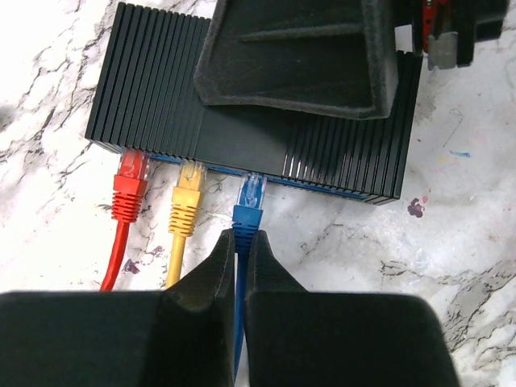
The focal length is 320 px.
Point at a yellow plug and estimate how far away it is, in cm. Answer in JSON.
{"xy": [187, 193], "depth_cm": 14.5}
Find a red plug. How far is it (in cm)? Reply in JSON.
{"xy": [130, 185], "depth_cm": 14.7}
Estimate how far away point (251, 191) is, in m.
0.141
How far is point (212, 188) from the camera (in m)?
0.167
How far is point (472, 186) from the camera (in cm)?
16.1
